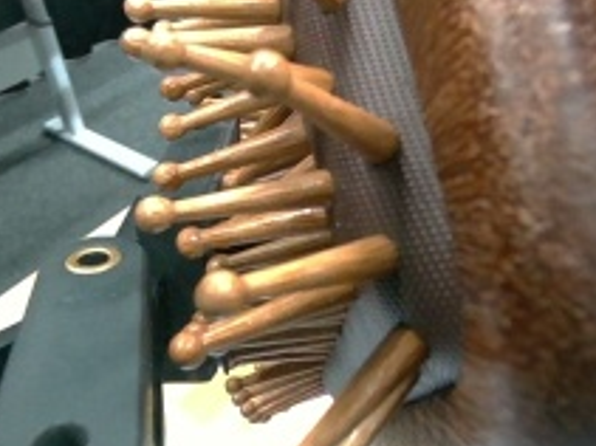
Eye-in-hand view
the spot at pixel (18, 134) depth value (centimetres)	200
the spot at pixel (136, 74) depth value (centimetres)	230
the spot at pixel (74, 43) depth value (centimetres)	218
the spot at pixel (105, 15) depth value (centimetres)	219
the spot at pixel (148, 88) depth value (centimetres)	219
